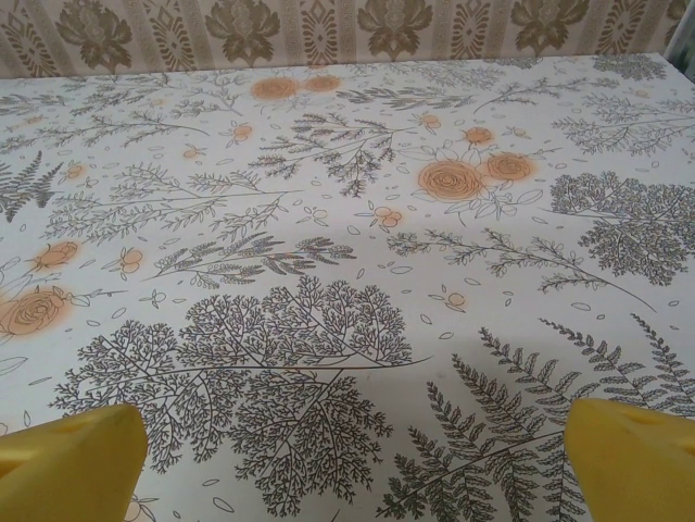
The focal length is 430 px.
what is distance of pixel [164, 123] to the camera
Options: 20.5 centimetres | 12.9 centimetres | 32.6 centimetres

32.6 centimetres

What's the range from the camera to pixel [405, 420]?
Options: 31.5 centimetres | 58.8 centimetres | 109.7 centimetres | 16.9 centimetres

16.9 centimetres

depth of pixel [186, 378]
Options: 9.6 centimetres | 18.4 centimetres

18.4 centimetres

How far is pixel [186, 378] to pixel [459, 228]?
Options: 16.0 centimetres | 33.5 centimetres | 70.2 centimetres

16.0 centimetres

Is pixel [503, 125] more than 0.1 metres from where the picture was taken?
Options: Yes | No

Yes

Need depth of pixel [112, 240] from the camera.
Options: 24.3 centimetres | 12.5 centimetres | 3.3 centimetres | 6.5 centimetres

24.3 centimetres

